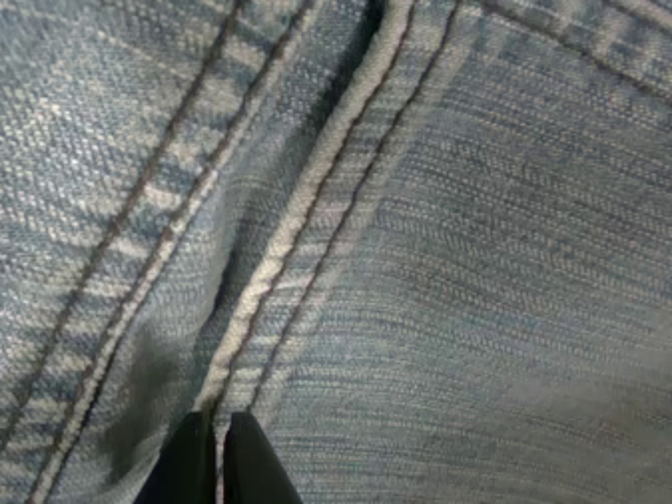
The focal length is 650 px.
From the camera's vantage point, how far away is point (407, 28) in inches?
3.32

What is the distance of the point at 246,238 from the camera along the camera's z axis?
0.301 feet

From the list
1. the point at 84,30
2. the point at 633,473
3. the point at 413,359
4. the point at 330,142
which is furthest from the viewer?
the point at 633,473

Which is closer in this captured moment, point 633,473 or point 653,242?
point 653,242

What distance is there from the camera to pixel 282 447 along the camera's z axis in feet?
0.367

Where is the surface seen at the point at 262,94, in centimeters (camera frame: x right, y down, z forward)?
(-0.9, -2.0, 8.0)

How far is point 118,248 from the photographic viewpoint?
0.079 metres

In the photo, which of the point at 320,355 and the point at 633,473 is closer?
the point at 320,355

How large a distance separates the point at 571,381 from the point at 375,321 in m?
0.043

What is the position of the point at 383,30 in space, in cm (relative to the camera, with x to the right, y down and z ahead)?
(0.6, -2.8, 8.4)

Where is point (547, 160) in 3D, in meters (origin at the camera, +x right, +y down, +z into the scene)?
(0.032, -0.014, 0.106)

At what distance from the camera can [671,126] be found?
10.9 centimetres

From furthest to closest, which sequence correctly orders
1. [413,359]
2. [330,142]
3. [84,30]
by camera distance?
[413,359] > [330,142] > [84,30]

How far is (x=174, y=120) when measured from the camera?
0.076m

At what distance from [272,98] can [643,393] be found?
0.096m

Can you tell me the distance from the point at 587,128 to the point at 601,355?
45 mm

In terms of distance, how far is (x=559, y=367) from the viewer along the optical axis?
0.125m

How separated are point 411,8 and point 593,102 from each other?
0.115 ft

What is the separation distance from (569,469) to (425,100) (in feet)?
0.287

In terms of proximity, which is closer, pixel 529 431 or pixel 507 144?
pixel 507 144

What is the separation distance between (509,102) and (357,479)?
0.072 meters

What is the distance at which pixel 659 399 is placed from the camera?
0.450 ft

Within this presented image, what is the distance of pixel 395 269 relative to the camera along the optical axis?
105mm
